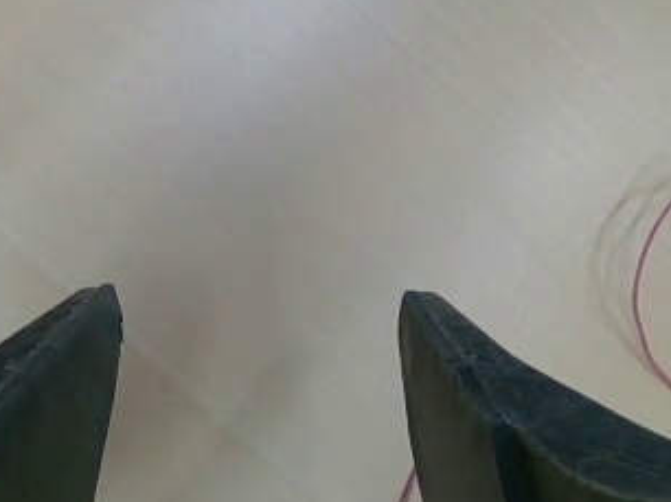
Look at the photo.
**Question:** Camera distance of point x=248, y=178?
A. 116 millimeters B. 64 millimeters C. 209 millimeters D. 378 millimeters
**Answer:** C. 209 millimeters

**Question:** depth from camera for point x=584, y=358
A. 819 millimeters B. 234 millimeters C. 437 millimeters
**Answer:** B. 234 millimeters

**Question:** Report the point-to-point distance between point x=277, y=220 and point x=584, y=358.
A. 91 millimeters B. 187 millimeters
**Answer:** A. 91 millimeters

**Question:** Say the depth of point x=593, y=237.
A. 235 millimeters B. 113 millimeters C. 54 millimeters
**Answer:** A. 235 millimeters

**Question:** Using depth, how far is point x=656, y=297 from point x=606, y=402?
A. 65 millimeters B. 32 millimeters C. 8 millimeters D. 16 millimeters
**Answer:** B. 32 millimeters

